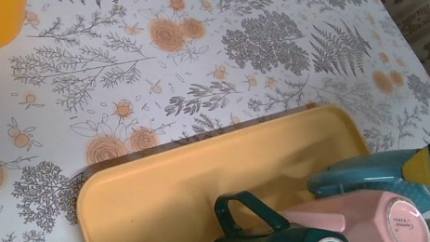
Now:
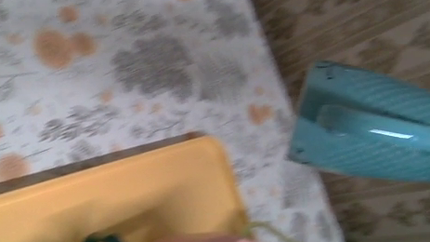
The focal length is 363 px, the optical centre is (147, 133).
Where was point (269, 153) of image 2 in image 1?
[407, 121]
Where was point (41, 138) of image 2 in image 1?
[166, 113]
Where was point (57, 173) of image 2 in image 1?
[183, 143]
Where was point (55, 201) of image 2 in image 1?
[184, 168]
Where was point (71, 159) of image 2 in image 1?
[194, 131]
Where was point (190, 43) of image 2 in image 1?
[299, 16]
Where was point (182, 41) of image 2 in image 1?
[290, 16]
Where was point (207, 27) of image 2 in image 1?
out of view
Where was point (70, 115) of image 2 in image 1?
[189, 92]
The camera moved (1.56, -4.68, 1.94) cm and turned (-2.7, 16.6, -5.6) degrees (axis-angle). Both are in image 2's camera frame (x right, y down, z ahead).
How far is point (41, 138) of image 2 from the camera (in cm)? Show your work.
In image 1: (166, 113)
Lens distortion: small
Corrected for the turn = (166, 113) rotated by (2.7, -16.6, 5.6) degrees = (62, 92)
Shift in y = 92 − 138 = -46 px
Pixels from centre = 92 − 133 = -41 px
Depth = (focal length × move down − pixels from centre × move ahead) / shift = (363 × (-4.68) − (-41) × 1.94) / (-46) = (-1698.84 − (-79.54)) / (-46) = -1619.3 / (-46) = 35.2 cm
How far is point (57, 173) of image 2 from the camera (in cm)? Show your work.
In image 1: (183, 143)
Lens distortion: small
Corrected for the turn = (183, 143) rotated by (2.7, -16.6, 5.6) degrees = (77, 124)
Shift in y = 124 − 173 = -49 px
Pixels from centre = 124 − 133 = -9 px
Depth = (focal length × move down − pixels from centre × move ahead) / shift = (363 × (-4.68) − (-9) × 1.94) / (-49) = (-1698.84 − (-17.46)) / (-49) = -1681.38 / (-49) = 34.3 cm
